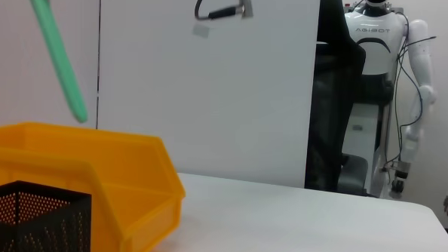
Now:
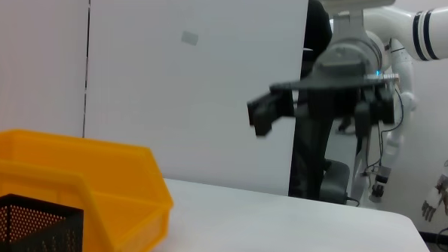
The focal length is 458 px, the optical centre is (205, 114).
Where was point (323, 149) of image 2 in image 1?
[340, 142]
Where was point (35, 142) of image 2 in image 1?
[47, 133]
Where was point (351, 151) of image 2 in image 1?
[370, 146]
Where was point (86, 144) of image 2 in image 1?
[97, 135]
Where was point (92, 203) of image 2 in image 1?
[101, 190]
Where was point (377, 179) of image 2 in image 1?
[397, 175]
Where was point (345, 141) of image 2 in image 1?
[362, 137]
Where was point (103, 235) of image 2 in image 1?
[113, 222]
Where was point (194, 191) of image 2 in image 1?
[208, 184]
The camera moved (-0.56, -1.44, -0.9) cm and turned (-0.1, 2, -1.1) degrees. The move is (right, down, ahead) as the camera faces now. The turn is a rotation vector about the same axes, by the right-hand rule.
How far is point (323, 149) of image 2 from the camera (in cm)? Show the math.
In image 1: (340, 142)
Lens distortion: small
With the camera's turn undone = (340, 142) rotated by (0.1, -2, 1.1) degrees = (322, 143)
Disparity in y = 143 − 149 = -6 px, too small to triangulate
Depth ≈ 147.1 cm
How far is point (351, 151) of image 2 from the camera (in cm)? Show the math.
In image 1: (370, 146)
Lens distortion: small
With the camera's turn undone = (370, 146) rotated by (0.1, -2, 1.1) degrees = (352, 148)
Disparity in y = 148 − 151 = -3 px, too small to triangulate
Depth ≈ 245.1 cm
